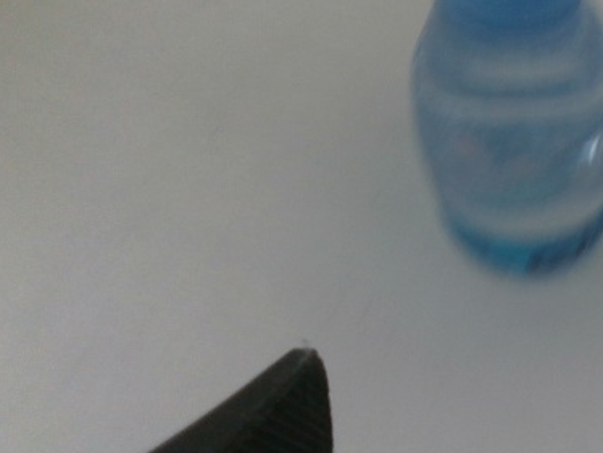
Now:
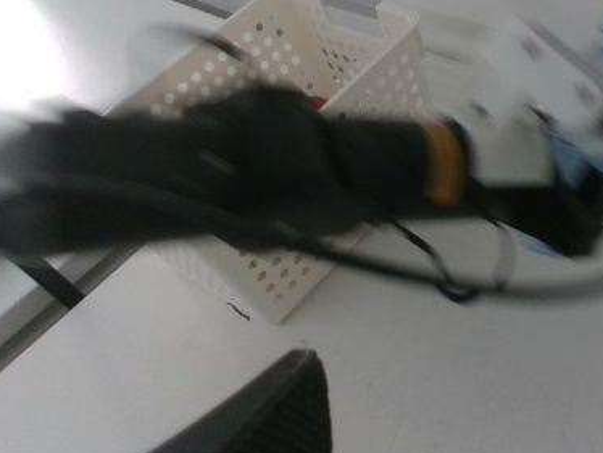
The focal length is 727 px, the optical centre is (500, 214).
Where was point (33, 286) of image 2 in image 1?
out of view
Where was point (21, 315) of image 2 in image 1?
out of view
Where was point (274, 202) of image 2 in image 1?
moved
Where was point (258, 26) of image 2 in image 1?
out of view
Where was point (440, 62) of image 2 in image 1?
out of view
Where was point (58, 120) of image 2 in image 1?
moved
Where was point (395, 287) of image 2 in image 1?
out of view
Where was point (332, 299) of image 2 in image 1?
out of view
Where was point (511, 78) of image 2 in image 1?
moved
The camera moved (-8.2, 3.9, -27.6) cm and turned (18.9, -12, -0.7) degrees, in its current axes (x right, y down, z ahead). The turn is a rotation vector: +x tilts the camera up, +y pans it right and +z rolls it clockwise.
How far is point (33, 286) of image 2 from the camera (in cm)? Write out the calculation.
Match in image 1: out of view, so can't triangulate
Depth by eye ~ 66.9 cm
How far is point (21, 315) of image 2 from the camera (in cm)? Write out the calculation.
Match in image 1: out of view, so can't triangulate
Depth by eye ~ 66.0 cm
